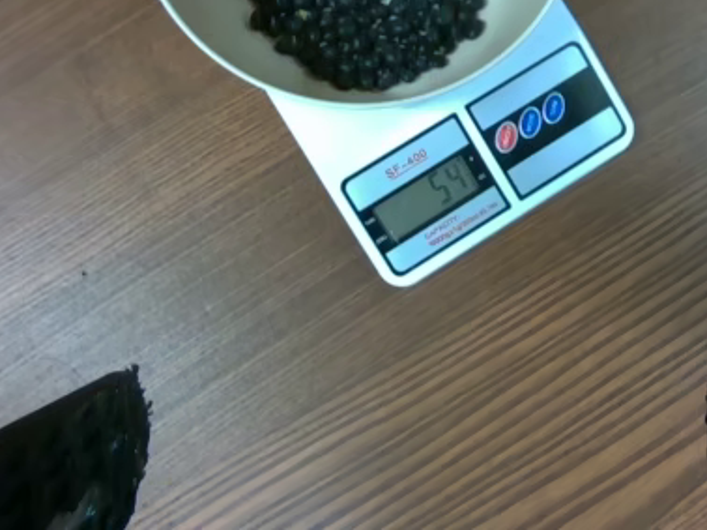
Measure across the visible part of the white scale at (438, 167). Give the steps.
Actual span ≈ 15.1 cm
Edges: (333, 196), (586, 40)
Span in pixels = √((586 - 333)² + (196 - 40)²) = 297 px
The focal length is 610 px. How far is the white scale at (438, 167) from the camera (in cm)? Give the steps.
Depth = focal length × actual span / span in pixels = 610 × 15.1 / 297 = 31.0 cm
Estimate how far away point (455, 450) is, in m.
0.32
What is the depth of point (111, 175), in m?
0.31
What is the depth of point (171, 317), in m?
0.31
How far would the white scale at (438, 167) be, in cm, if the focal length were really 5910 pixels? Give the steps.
Depth = focal length × actual span / span in pixels = 5910 × 15.1 / 297 = 300.5 cm
